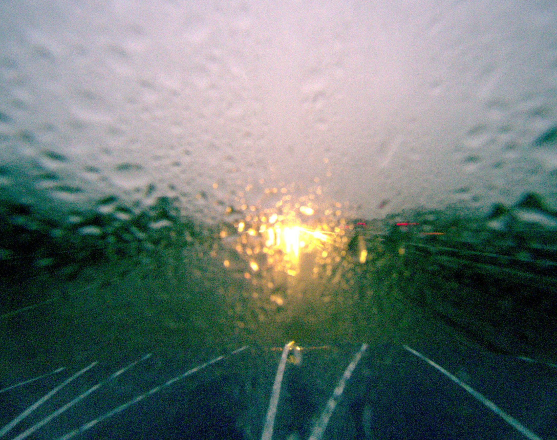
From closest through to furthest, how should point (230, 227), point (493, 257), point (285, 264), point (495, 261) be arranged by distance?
point (493, 257) → point (495, 261) → point (285, 264) → point (230, 227)

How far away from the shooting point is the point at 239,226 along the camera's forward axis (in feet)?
212

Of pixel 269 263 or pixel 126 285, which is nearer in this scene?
pixel 126 285

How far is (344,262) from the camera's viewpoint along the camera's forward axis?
954cm

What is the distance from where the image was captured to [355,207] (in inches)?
2236

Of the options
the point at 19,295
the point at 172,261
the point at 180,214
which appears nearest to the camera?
the point at 19,295

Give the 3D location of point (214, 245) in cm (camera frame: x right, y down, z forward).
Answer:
(-578, 237, 2100)

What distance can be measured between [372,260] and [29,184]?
17.1 metres

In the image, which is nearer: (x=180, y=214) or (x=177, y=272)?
(x=177, y=272)

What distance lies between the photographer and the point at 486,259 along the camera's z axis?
5519 millimetres

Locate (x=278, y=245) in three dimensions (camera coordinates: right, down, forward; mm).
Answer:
(-4, 417, 3698)

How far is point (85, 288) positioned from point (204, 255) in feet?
23.8

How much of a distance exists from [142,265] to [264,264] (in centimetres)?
584

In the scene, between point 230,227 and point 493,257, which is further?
point 230,227

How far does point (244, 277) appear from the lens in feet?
25.2

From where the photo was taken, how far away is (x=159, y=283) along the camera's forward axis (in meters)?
7.21

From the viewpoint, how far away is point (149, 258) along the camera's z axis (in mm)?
13482

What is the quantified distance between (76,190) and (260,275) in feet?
43.7

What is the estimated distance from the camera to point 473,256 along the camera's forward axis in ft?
19.5

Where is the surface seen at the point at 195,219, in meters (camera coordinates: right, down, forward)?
(-11.60, -0.05, 32.99)

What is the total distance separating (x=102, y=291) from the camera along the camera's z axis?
655 cm

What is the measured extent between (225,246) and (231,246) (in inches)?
27.3

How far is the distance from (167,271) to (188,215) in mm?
24889
